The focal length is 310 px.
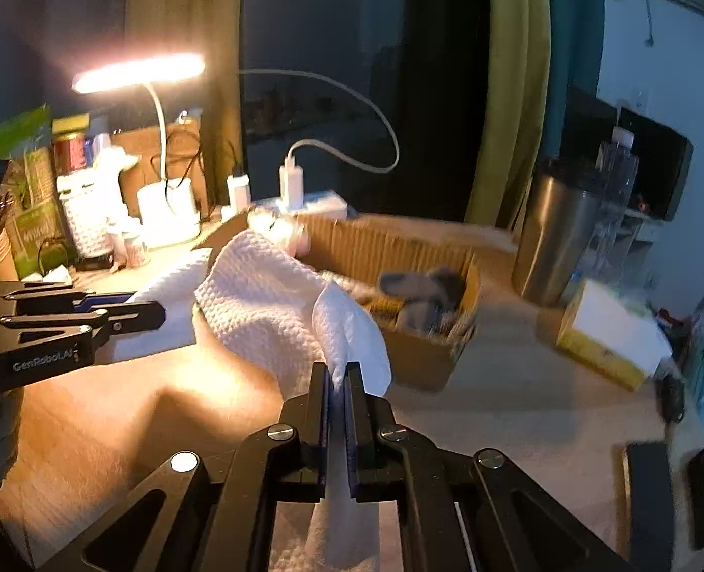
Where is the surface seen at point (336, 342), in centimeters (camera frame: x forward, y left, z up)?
(12.3, 0.6, -2.2)

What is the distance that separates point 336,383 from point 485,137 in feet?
2.823

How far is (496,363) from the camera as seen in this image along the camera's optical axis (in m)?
0.264

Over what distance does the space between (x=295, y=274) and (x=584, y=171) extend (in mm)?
313

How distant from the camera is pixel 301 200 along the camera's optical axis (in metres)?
0.459

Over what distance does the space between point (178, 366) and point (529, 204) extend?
39.2cm

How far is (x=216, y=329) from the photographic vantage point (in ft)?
0.502

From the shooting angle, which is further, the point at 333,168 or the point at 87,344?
the point at 333,168

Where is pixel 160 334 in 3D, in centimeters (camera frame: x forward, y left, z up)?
(17.7, 12.5, -3.2)

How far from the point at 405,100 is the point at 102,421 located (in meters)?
0.927

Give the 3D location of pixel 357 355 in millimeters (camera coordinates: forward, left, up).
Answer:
(124, -2, -28)

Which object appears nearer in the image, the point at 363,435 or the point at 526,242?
the point at 363,435

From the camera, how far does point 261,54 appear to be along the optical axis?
57.2 centimetres

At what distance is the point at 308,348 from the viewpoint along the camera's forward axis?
131mm

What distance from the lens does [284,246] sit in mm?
313

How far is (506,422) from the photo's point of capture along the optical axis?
21.4 cm

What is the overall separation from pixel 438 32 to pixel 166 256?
90.9cm

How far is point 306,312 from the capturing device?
0.140 meters

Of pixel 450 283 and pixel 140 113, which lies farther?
pixel 140 113

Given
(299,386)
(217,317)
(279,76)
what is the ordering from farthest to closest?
1. (279,76)
2. (217,317)
3. (299,386)

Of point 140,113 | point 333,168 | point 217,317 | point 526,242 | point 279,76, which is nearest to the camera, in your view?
point 217,317

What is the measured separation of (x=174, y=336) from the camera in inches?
7.29

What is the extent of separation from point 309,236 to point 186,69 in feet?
0.784
